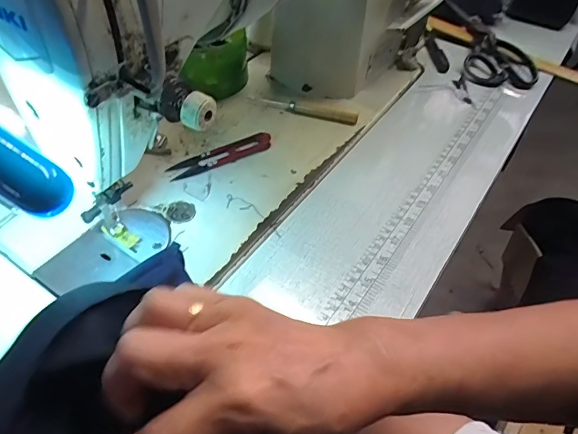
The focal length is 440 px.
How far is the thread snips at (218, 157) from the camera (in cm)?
40.7
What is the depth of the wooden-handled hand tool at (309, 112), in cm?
45.9
